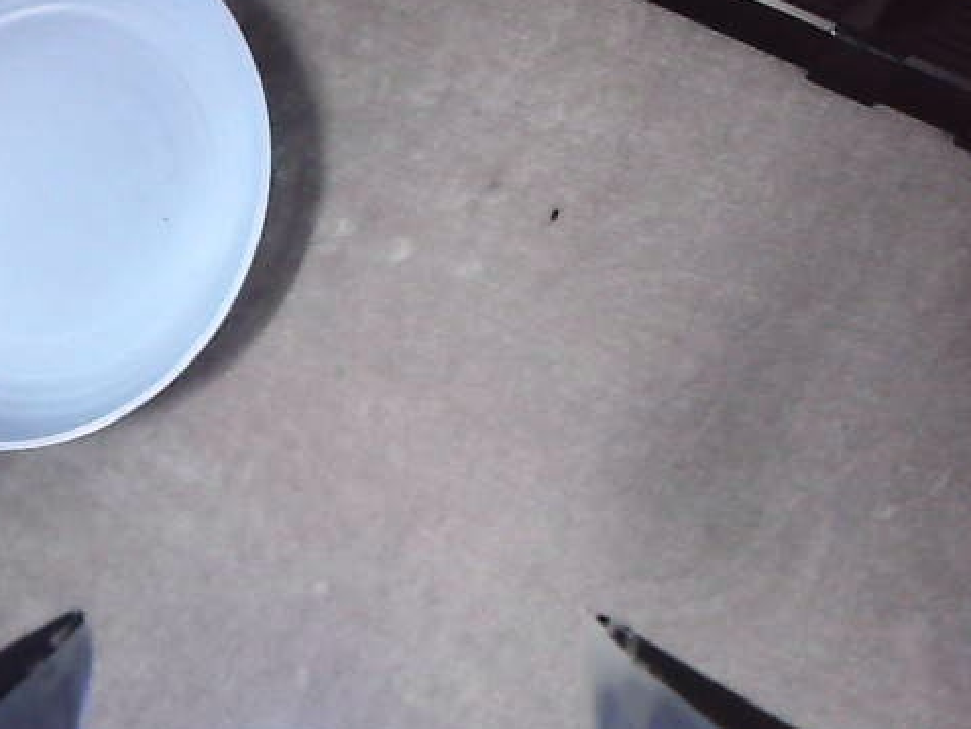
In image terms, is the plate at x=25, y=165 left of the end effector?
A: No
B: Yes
B
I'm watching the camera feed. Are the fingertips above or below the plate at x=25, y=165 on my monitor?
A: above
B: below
B
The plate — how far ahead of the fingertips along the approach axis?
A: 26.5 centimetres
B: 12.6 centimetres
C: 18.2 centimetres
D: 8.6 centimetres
A
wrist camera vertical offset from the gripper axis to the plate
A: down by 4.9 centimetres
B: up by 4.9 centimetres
B
